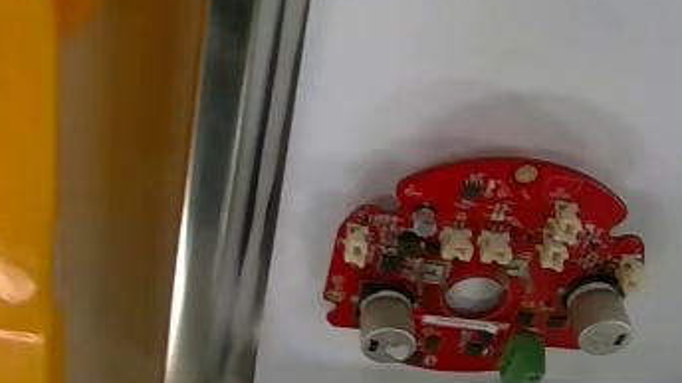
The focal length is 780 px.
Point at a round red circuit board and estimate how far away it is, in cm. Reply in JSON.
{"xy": [518, 235], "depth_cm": 21.9}
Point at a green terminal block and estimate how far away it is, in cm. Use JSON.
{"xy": [522, 368], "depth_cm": 23.8}
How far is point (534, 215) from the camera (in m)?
0.215
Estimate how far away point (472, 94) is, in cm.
21.2
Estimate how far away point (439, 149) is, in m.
0.219
